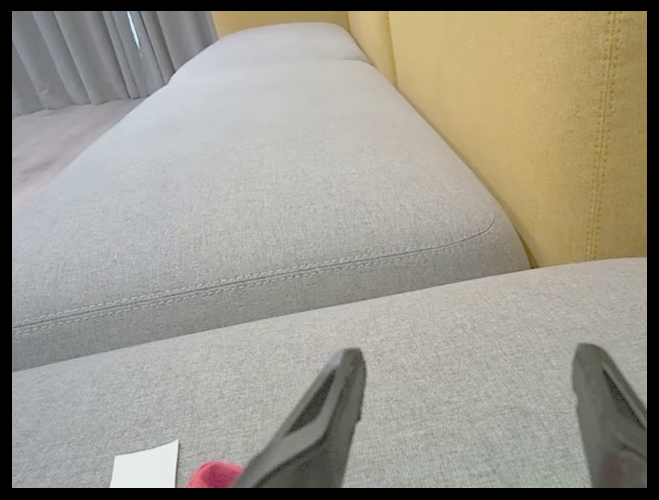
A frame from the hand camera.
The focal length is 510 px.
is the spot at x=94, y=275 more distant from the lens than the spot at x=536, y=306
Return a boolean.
true
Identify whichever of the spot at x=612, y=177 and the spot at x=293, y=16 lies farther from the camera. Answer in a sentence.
As for the spot at x=612, y=177 and the spot at x=293, y=16, the farther away is the spot at x=293, y=16.
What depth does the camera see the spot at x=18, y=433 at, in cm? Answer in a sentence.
The scene depth at the spot at x=18, y=433 is 27.1 cm.
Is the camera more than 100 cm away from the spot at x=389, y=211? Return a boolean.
false
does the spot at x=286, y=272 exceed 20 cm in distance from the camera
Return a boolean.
true
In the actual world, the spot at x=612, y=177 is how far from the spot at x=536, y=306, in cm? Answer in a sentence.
As the crow flies, the spot at x=612, y=177 to the spot at x=536, y=306 is 18.6 cm.
